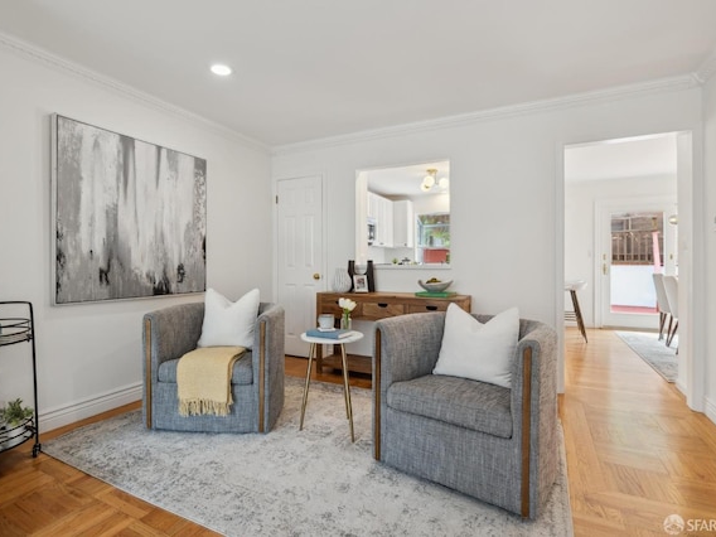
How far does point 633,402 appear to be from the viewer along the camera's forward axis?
3196mm

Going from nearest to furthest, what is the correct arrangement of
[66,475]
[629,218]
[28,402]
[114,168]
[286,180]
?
[66,475], [28,402], [114,168], [286,180], [629,218]

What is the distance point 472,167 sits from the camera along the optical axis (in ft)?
12.2

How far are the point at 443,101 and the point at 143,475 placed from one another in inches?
129

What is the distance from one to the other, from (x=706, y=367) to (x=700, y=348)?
13 cm

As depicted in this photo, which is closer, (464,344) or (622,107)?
(464,344)

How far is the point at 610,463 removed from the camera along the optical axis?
224cm

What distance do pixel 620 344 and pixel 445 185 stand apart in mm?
3038

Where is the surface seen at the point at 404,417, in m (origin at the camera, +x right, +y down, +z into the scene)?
(0.23, 0.74, 2.05)

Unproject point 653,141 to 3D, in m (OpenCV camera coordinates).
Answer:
(3.20, -1.38, 4.58)

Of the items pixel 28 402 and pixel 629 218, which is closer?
pixel 28 402

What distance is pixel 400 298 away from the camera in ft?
11.9

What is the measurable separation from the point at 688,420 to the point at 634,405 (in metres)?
0.34

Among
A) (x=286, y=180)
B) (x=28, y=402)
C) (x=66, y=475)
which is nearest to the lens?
(x=66, y=475)

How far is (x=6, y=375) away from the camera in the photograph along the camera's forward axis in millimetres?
2360

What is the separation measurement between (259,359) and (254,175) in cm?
250

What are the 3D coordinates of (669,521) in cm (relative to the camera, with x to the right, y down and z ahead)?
(128, 104, 174)

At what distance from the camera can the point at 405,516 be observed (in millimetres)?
1736

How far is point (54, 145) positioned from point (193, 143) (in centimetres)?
122

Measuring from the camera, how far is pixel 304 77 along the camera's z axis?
292 cm

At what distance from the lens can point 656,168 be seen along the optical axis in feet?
19.4

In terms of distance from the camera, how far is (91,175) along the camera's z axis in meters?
2.76

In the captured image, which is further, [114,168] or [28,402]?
[114,168]
